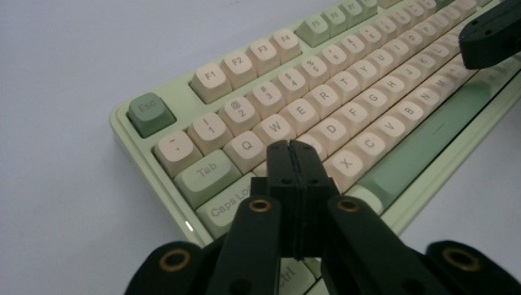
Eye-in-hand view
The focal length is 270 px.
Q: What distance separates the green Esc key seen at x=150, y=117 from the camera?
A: Approx. 0.131 m.
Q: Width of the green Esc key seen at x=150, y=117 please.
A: Approx. 0.018 m.
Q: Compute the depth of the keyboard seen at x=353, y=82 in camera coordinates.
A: Approx. 0.162 m.
